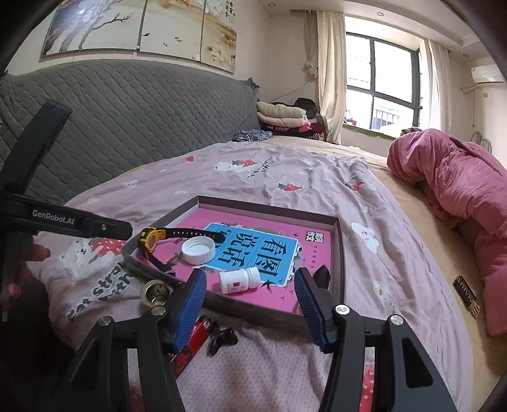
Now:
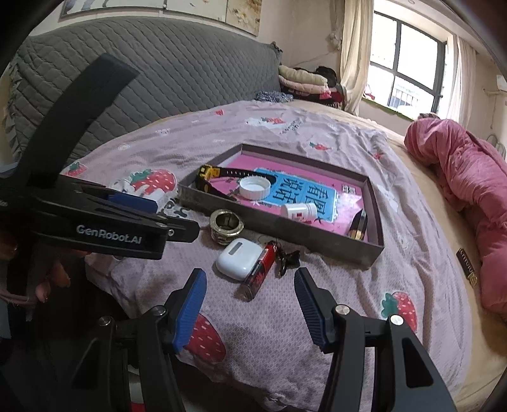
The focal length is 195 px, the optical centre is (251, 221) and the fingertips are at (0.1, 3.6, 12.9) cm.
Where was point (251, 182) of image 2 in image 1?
[197, 243]
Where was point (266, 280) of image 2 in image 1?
[195, 359]
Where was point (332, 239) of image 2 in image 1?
[272, 315]
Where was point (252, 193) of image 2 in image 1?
[193, 258]
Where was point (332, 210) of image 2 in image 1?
[288, 269]
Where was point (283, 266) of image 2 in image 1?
[214, 346]
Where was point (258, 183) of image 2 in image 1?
[205, 244]
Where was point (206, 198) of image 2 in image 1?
[143, 267]
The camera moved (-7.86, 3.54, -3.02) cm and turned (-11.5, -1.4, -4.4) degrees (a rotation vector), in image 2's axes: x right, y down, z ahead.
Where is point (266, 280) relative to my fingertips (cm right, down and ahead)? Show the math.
Match in image 1: (195, 359)
Lens distortion: too large to triangulate
Estimated depth ≈ 21.1 cm
Right of the camera = (x − centre x) × depth ÷ focal length = (266 − 251) × 21.1 ÷ 195 = 1.6 cm
Down from the camera = (y − centre y) × depth ÷ focal length = (280 − 221) × 21.1 ÷ 195 = 6.4 cm
Offset = (right, down, depth) − fingertips = (1.6, 6.4, 21.1) − (0.1, 3.6, 12.9) = (1.5, 2.8, 8.2) cm
Between the fingers? no
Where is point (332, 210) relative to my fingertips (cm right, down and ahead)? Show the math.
Match in image 1: (288, 269)
Lens distortion: too large to triangulate
Estimated depth ≈ 30.2 cm
Right of the camera ≈ 13.3 cm
Down from the camera ≈ -1.9 cm
Offset = (right, down, depth) − fingertips = (13.3, -1.9, 30.2) − (0.1, 3.6, 12.9) = (13.2, -5.5, 17.3) cm
Between the fingers? no
